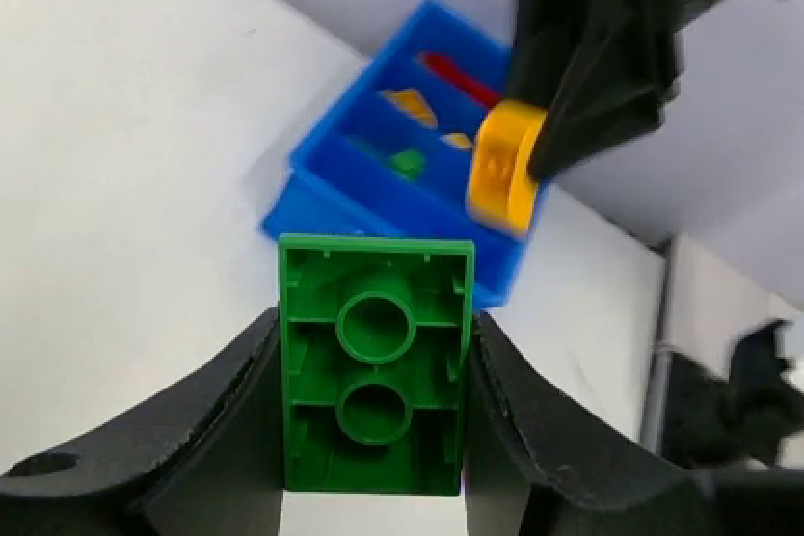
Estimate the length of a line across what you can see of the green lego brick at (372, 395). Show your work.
Actual span ≈ 4.5 cm
Edge pixels: (370, 490), (377, 238)
Span in pixels = √((377 - 370)² + (490 - 238)²) = 252 px
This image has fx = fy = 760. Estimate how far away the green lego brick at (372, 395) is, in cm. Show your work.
Depth = focal length × actual span / span in pixels = 760 × 4.5 / 252 = 13.6 cm
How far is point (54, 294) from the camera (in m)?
0.508
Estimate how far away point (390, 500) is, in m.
0.529
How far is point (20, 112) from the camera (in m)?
0.583
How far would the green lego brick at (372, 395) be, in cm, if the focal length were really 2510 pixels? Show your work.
Depth = focal length × actual span / span in pixels = 2510 × 4.5 / 252 = 44.8 cm
